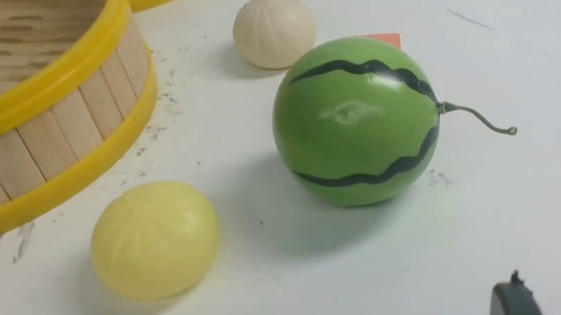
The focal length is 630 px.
The distance between the lens and the point at (x=497, y=138) is 0.322 m.
Measured from the camera, the point at (x=168, y=118) sits behind the point at (x=327, y=203) by 0.077 m.
The point at (x=232, y=310) is at a depth of 0.270 m.
The distance of the point at (x=419, y=284) from the point at (x=497, y=138) is about 0.103 m.
From where the picture was taken, the point at (x=70, y=298) is about 0.292 m away.
In this image, the depth of the point at (x=433, y=262) is roughly 0.269 m.
The estimated depth of the point at (x=419, y=284) from the camera is 0.262 m.
